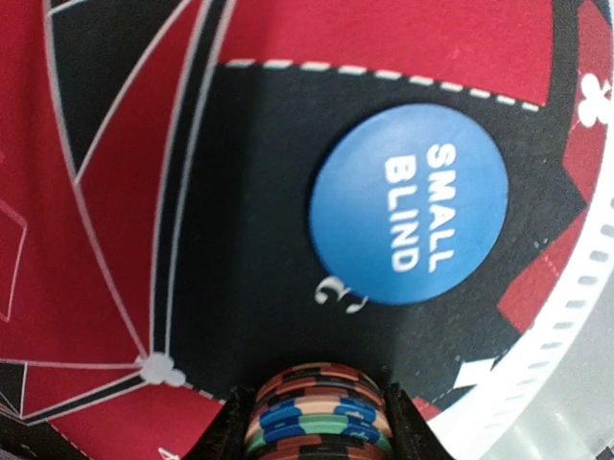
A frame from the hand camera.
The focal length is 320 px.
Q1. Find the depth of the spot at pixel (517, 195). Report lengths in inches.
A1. roughly 2.8 inches

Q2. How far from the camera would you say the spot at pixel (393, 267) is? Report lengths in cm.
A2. roughly 7.5 centimetres

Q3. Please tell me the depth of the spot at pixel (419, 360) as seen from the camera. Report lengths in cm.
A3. roughly 9.4 centimetres

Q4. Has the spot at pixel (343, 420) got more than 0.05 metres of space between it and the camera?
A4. yes

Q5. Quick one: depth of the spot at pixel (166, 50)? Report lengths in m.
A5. roughly 0.053 metres

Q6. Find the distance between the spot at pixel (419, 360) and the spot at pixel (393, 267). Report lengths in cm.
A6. roughly 3.9 centimetres

